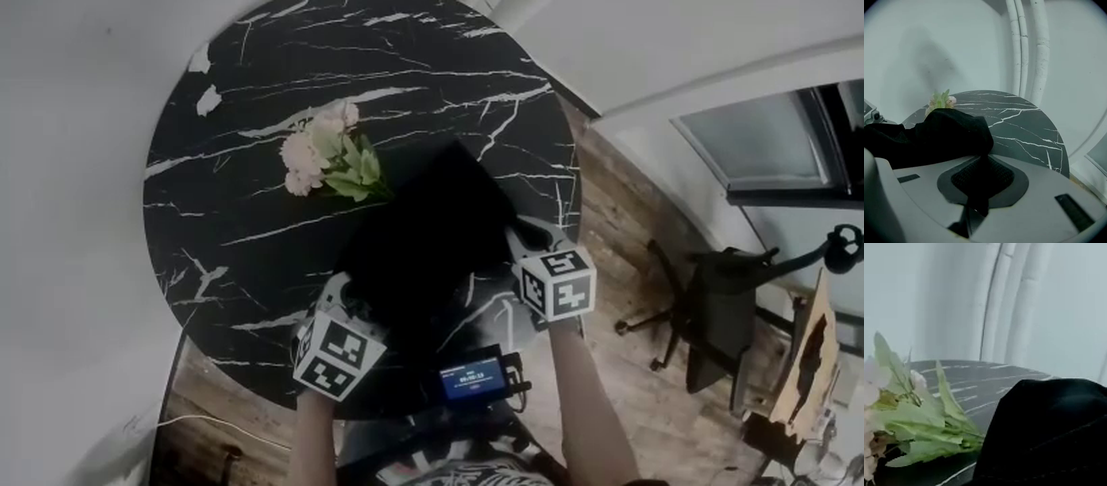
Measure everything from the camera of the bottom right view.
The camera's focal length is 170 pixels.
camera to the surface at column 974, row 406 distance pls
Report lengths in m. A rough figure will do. Approx. 0.29 meters
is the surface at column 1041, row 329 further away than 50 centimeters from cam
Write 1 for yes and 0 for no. 1
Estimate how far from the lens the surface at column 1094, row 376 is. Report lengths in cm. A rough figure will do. Approx. 91 centimeters
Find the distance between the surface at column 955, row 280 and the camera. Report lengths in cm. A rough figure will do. Approx. 83 centimeters
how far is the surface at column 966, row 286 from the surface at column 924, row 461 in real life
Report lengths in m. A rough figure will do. Approx. 0.69 meters
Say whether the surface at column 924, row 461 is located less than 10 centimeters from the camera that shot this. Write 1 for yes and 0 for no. 0
